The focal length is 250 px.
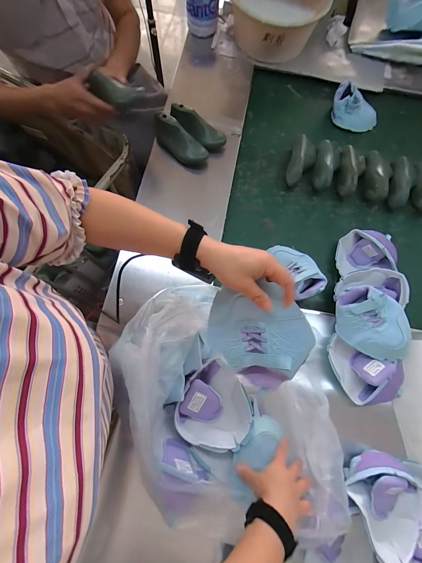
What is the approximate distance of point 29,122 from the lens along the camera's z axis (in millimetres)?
952

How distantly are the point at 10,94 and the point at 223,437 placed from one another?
960 millimetres

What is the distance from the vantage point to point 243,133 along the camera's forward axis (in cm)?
75.3

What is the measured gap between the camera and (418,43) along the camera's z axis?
734 millimetres

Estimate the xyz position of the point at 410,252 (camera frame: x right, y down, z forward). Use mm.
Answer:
(568, -83, 707)

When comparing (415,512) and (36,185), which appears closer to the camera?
(36,185)

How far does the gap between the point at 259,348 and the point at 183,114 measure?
2.100ft

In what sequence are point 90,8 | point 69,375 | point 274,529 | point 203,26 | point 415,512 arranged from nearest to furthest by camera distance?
point 69,375 → point 274,529 → point 415,512 → point 90,8 → point 203,26

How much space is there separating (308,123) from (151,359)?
86.4cm

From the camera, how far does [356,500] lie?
1.423ft

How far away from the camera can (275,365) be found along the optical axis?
33.4cm

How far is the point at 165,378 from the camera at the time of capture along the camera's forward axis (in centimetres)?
39.8

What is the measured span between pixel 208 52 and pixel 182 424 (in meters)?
1.14

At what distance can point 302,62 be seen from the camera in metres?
0.79

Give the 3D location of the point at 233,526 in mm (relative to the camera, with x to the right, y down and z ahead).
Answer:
(37, 398, 404)

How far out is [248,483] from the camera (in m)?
0.42

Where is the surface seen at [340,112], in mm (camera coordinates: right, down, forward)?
(396, -517, 760)

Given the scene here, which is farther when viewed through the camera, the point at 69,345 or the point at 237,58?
the point at 237,58

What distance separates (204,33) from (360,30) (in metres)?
0.52

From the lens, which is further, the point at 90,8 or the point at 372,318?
the point at 90,8

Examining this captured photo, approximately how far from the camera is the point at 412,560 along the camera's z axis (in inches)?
17.06

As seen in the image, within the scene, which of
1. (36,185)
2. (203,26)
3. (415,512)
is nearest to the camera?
(36,185)

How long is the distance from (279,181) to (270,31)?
41.7 cm
